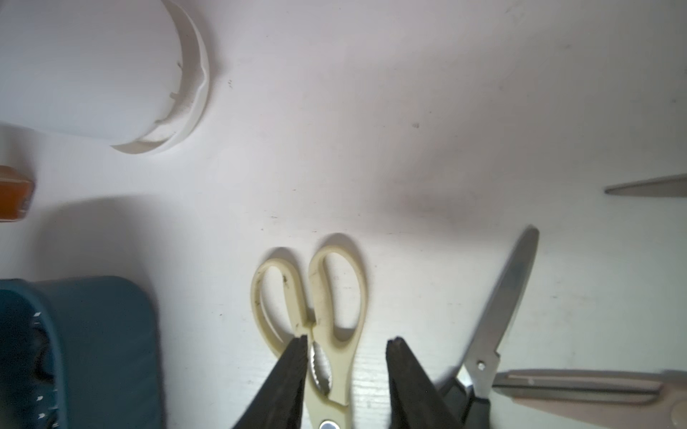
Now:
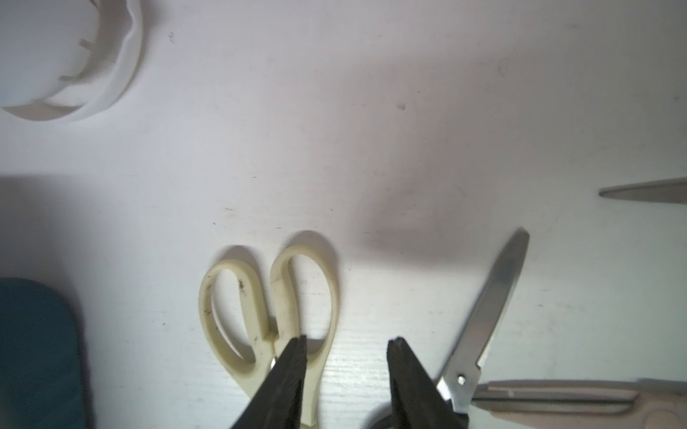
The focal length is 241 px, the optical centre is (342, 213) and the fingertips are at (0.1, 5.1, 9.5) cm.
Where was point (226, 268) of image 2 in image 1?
[272, 265]
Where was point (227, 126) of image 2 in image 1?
[272, 149]
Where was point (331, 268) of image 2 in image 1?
[359, 264]
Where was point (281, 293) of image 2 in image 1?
[318, 285]
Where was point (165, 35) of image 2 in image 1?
[226, 82]
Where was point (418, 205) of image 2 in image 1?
[433, 208]
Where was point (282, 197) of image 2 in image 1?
[317, 205]
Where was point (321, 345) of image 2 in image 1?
[352, 334]
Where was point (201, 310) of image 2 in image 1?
[252, 301]
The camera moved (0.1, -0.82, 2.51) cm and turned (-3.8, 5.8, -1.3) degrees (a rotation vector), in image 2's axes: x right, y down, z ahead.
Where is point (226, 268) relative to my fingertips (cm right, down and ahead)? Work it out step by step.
Match in image 1: (272, 265)
Lens distortion: small
Without the rotation = (272, 265) rotated by (3.8, -5.8, 1.3) degrees = (245, 248)
Parallax in y = 248 − 268 = -20 px
Pixels from centre = 248 − 213 = 35 px
Depth = (focal length × move down − pixels from centre × move ahead) / parallax = (241 × (-0.82) − 35 × 2.51) / (-20) = (-197.62 − 87.85) / (-20) = -285.47 / (-20) = 14.3 cm
Right of the camera ≈ -6.9 cm
Down from the camera ≈ 3.1 cm
From the fingertips = (right, down, depth) − fingertips = (-6.9, 3.1, 14.3) − (0.1, 5.1, 9.5) = (-7.0, -2.0, 4.8) cm
Is that point where the fingertips would close? no
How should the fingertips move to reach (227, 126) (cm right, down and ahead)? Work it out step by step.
Match in image 1: (272, 149)
Lens distortion: small
Without the rotation = (272, 149) rotated by (3.8, -5.8, 1.3) degrees = (245, 127)
Parallax in x = 245 − 227 = 18 px
Pixels from centre = 245 − 342 = -97 px
Depth = (focal length × move right − pixels from centre × move ahead) / parallax = (241 × 0.1 − (-97) × 2.51) / 18 = (24.1 − (-243.47)) / 18 = 267.57 / 18 = 14.9 cm
Right of the camera ≈ -7.1 cm
Down from the camera ≈ -5.0 cm
From the fingertips = (right, down, depth) − fingertips = (-7.1, -5.0, 14.9) − (0.1, 5.1, 9.5) = (-7.2, -10.1, 5.4) cm
Is that point where the fingertips would close? no
